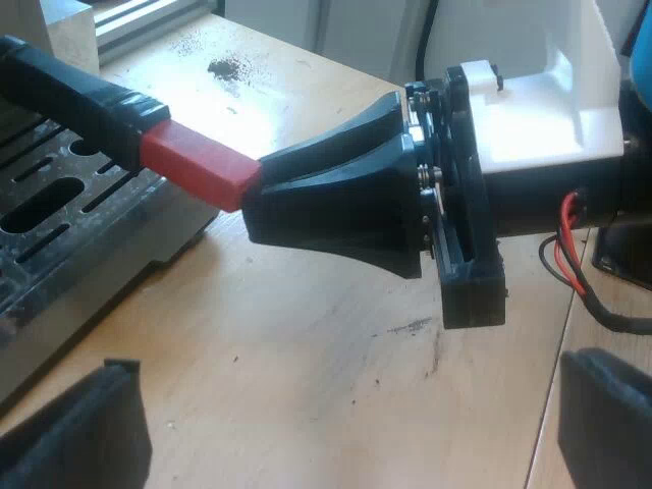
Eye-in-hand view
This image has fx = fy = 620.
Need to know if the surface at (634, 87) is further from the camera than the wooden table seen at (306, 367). No.
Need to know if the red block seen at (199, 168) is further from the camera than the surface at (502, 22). No.
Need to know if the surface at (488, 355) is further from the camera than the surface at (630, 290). No.
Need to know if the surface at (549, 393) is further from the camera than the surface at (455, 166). Yes.
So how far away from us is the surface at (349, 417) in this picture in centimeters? 35 centimetres.
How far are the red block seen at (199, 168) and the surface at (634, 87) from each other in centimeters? 16 centimetres.
